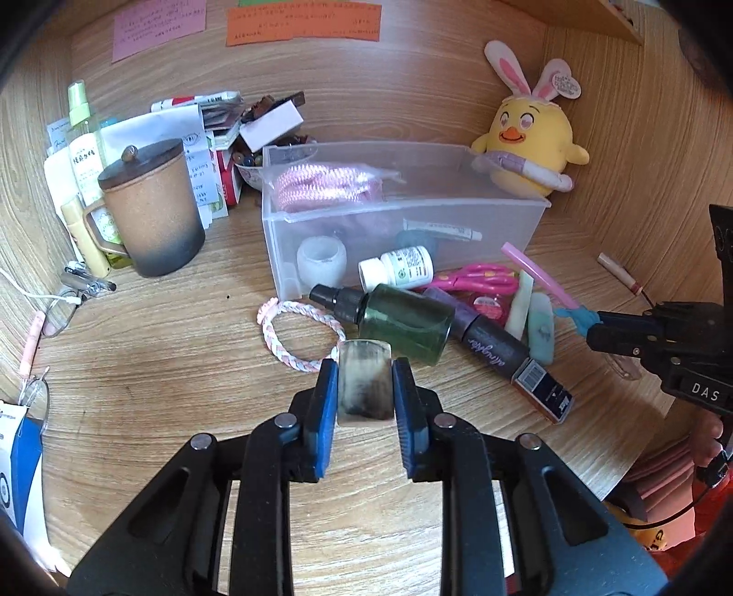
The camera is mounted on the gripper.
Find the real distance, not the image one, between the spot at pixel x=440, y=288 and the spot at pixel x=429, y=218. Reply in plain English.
The straight-line distance between the spot at pixel x=440, y=288 and the spot at pixel x=429, y=218 is 5.6 cm.
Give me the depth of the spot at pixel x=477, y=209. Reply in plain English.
Seen from the camera, the spot at pixel x=477, y=209 lies at a depth of 20.3 cm.
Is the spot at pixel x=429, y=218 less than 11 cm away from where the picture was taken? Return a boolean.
False
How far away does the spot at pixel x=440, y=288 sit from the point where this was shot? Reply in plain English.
The spot at pixel x=440, y=288 is at a depth of 21.8 cm.
